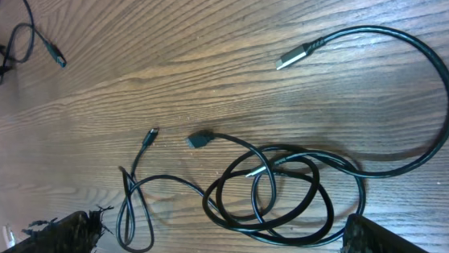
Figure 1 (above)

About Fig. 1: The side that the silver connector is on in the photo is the right.
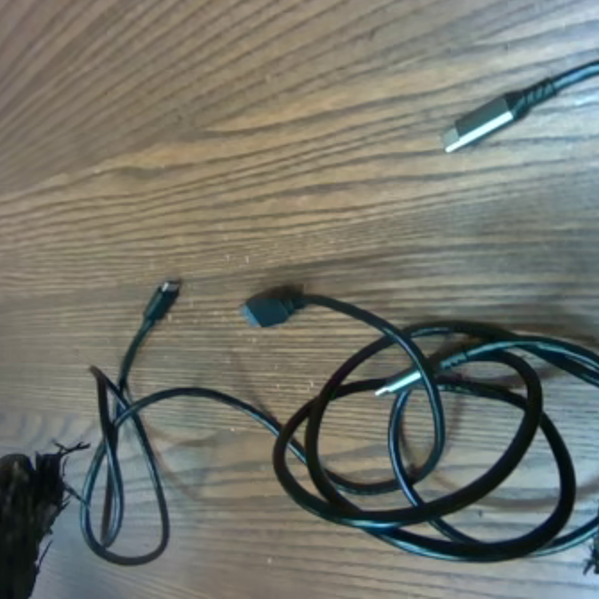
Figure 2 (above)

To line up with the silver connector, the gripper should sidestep right.
